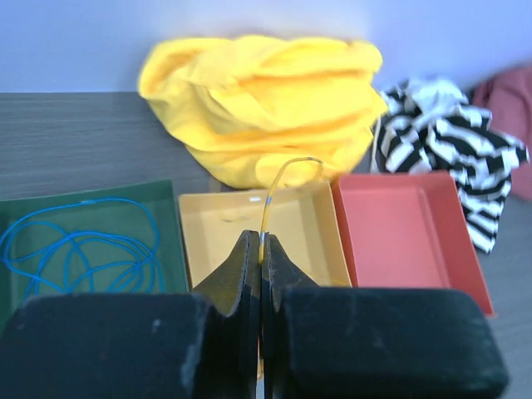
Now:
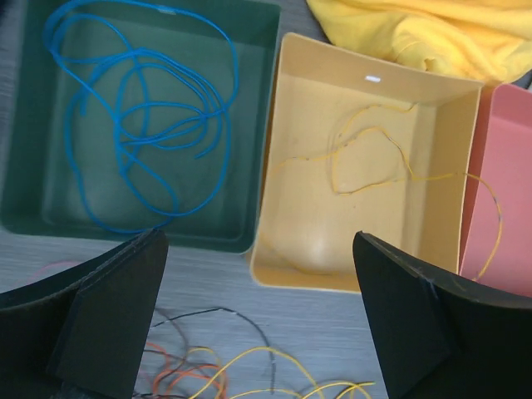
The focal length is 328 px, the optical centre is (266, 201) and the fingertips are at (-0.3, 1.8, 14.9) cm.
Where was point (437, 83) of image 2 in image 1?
[299, 190]
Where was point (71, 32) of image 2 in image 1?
[14, 240]
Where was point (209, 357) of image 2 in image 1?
out of view
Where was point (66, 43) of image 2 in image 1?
[12, 248]
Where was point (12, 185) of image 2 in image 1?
out of view
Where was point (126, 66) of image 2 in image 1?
[66, 248]
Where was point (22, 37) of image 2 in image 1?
out of view
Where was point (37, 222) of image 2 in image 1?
out of view
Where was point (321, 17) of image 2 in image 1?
[206, 166]
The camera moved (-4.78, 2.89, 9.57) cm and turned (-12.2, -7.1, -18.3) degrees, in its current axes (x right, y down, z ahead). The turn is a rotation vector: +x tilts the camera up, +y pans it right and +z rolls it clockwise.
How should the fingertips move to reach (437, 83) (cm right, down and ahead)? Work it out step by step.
Same point in image 1: (299, 190)
Lens distortion: small
Without the rotation = (299, 190) rotated by (12.2, 7.1, 18.3) degrees = (355, 137)
Shift in x = 355 - 437 = -82 px
Pixels from centre = 355 - 266 = 89 px
Depth = (focal length · move right - pixels from centre · move ahead) / shift = (328 · (-4.78) - 89 · 9.57) / (-82) = (-1567.84 - 851.73) / (-82) = -2419.57 / (-82) = 29.5 cm
Right of the camera ≈ 15.6 cm
Down from the camera ≈ -10.7 cm
Offset = (right, down, depth) - fingertips = (15.6, -10.7, 29.5) - (-0.3, 1.8, 14.9) = (15.9, -12.5, 14.6) cm
Is that point where the fingertips would close? no
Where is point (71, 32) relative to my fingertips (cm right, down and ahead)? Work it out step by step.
Same point in image 1: (14, 240)
Lens distortion: small
Without the rotation = (14, 240) rotated by (12.2, 7.1, 18.3) degrees = (79, 100)
Shift in y = 100 - 32 = 68 px
Pixels from centre = 100 - 201 = -101 px
Depth = (focal length · move down - pixels from centre · move ahead) / shift = (328 · 2.89 - (-101) · 9.57) / 68 = (947.92 - (-966.57)) / 68 = 1914.49 / 68 = 28.2 cm
Right of the camera ≈ -17.1 cm
Down from the camera ≈ -14.7 cm
Offset = (right, down, depth) - fingertips = (-17.1, -14.7, 28.2) - (-0.3, 1.8, 14.9) = (-16.8, -16.5, 13.3) cm
Is that point where the fingertips would close? no
